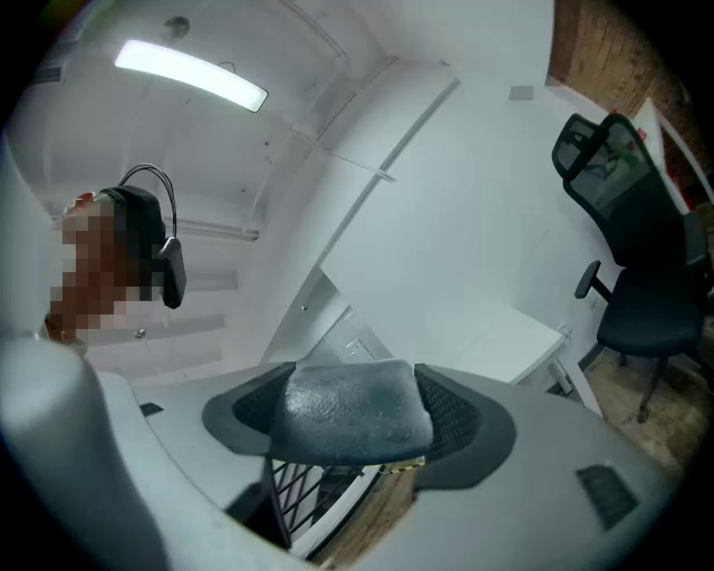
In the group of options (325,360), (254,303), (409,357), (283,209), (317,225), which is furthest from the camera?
(325,360)

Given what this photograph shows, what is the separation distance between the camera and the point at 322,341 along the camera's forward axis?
4.844 meters

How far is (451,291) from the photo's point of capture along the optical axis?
1.100 metres

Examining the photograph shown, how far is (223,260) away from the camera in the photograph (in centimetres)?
259.4

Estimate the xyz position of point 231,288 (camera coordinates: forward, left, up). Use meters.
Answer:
(3.006, 2.531, -0.092)

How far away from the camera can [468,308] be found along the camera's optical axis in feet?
3.405

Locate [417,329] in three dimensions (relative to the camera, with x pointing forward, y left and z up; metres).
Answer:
(1.240, -0.490, -0.357)

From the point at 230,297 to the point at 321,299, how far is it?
7.527 feet

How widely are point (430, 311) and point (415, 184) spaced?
3.313 ft

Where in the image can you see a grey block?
[351, 431]

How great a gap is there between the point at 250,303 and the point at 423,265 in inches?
111.58

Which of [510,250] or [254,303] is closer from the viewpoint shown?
[510,250]

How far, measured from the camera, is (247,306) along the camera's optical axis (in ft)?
9.115

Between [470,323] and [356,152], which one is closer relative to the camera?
[470,323]

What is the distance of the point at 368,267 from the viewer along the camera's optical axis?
1.459m

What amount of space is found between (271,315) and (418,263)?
82.36 inches

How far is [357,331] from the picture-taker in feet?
13.790

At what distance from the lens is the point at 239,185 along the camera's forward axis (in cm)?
176.5
